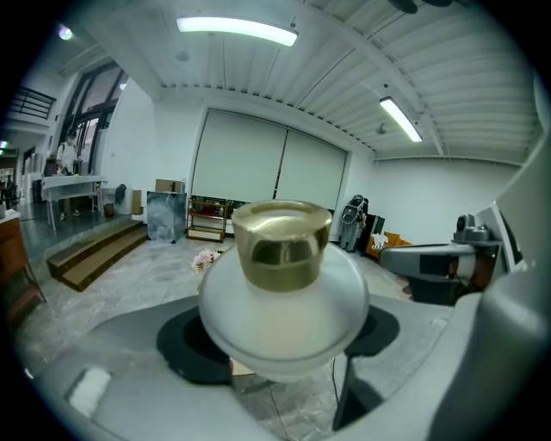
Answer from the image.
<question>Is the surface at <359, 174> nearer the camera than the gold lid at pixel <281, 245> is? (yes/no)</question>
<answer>no</answer>
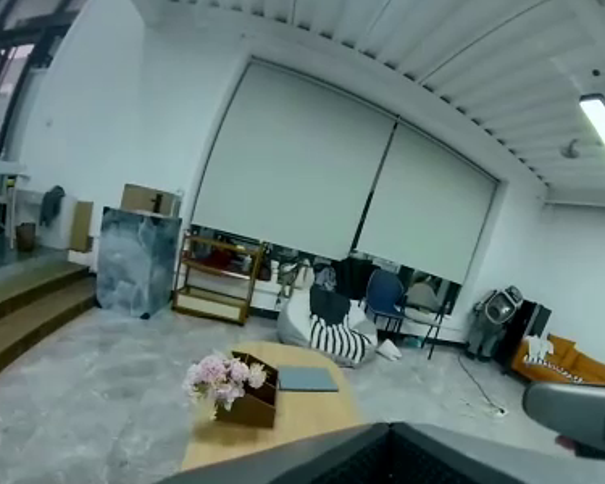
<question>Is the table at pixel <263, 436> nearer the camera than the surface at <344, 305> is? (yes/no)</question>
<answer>yes</answer>
